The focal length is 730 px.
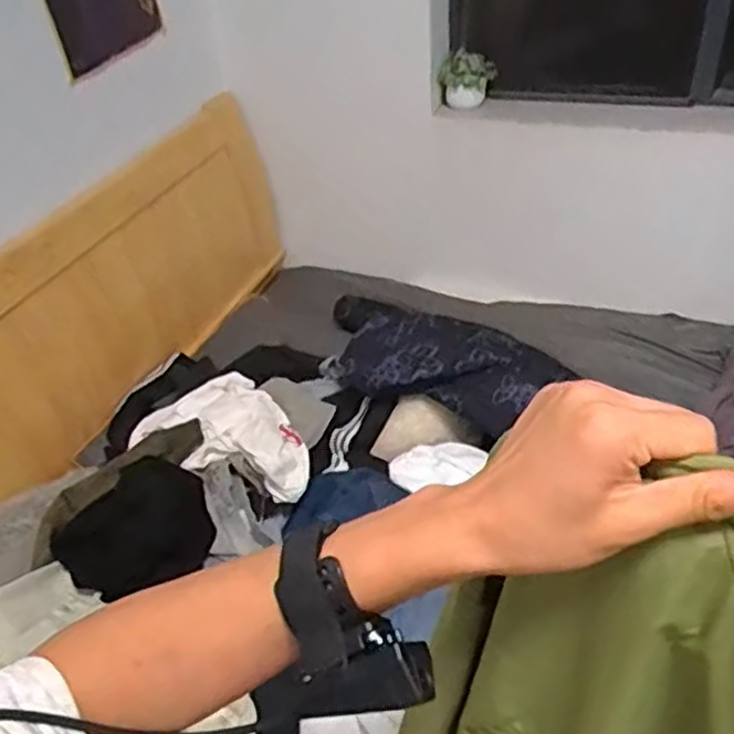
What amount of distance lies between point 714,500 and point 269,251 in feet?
5.988

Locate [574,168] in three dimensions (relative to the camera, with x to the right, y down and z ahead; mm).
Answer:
(544, -520, 1926)

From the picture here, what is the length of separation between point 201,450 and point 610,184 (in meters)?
1.265

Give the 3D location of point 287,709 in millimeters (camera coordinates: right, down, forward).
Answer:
(-99, 429, 921)

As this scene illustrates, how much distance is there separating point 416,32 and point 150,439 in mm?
1115

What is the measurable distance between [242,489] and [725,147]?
141.5 centimetres

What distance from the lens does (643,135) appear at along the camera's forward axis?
1837 millimetres

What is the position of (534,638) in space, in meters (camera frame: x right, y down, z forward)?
(0.096, 0.156, 0.422)

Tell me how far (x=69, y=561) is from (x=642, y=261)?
5.166 ft

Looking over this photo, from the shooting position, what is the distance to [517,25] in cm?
196.8

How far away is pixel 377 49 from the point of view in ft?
5.776

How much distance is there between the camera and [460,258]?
204.8 cm

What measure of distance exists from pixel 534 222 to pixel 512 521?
70.32 inches

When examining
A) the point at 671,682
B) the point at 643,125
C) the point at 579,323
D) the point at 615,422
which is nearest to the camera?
the point at 615,422

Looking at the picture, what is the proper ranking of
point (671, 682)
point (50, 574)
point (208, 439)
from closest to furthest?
point (671, 682)
point (50, 574)
point (208, 439)

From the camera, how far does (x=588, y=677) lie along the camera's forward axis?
0.391 metres

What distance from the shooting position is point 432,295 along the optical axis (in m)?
2.101

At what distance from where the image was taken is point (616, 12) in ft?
6.962

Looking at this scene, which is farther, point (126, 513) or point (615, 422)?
point (126, 513)

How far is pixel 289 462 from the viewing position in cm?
129.9

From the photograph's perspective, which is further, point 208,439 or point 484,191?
point 484,191

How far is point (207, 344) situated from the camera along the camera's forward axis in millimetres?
1901

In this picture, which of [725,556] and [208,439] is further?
[208,439]
